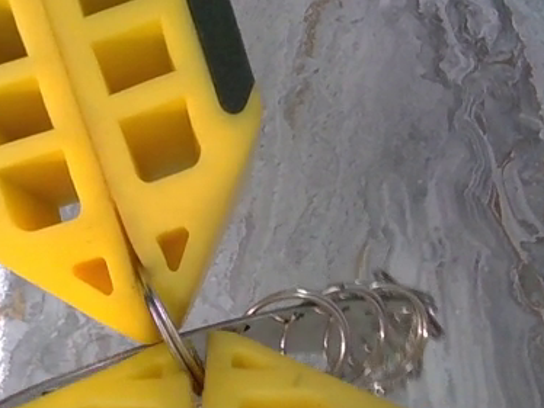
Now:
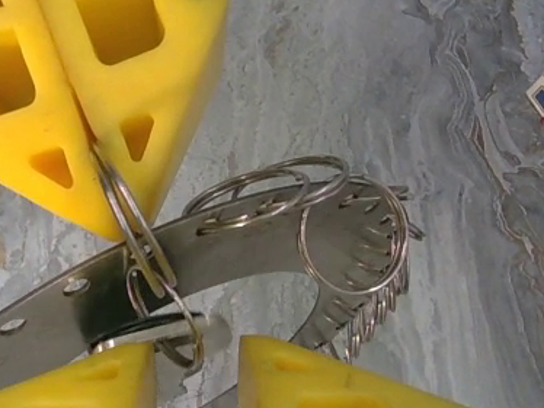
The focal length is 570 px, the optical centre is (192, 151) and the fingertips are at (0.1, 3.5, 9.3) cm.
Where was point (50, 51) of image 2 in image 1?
[94, 169]
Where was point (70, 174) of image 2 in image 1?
[110, 282]
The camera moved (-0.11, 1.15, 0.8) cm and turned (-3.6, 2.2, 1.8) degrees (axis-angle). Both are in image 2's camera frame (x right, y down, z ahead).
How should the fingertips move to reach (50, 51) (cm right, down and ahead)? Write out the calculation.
Same point in image 1: (94, 169)
Lens distortion: small
With the camera's turn undone = (94, 169) rotated by (3.6, -2.2, -1.8) degrees = (71, 137)
Shift in y = 137 - 51 = 86 px
Pixels from centre = 137 - 151 = -14 px
Depth = (focal length * move down - pixels from centre * move ahead) / shift = (570 * 1.15 - (-14) * 0.8) / 86 = (655.5 - (-11.2)) / 86 = 666.7 / 86 = 7.8 cm
Right of the camera = (x - centre x) * depth / focal length = (50 - 192) * 7.8 / 570 = -1.9 cm
Down from the camera = (y - centre y) * depth / focal length = (51 - 151) * 7.8 / 570 = -1.4 cm
Offset = (right, down, depth) - fingertips = (-1.9, -1.4, 7.8) - (0.1, 3.5, 9.3) = (-2.0, -4.9, -1.5) cm
Would closing now pinch that exact spot? no
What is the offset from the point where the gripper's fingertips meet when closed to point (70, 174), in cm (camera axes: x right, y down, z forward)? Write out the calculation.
Same point in image 1: (110, 282)
Lens distortion: small
With the camera's turn undone = (110, 282) rotated by (3.6, -2.2, -1.8) degrees = (92, 248)
Shift in y = 248 - 174 = 74 px
Pixels from centre = 248 - 151 = 97 px
Depth = (focal length * move down - pixels from centre * move ahead) / shift = (570 * 1.15 - 97 * 0.8) / 74 = (655.5 - 77.6) / 74 = 577.9 / 74 = 7.8 cm
Right of the camera = (x - centre x) * depth / focal length = (70 - 192) * 7.8 / 570 = -1.7 cm
Down from the camera = (y - centre y) * depth / focal length = (174 - 151) * 7.8 / 570 = 0.3 cm
Offset = (right, down, depth) - fingertips = (-1.7, 0.3, 7.8) - (0.1, 3.5, 9.3) = (-1.8, -3.2, -1.5) cm
Would closing now pinch that exact spot? no
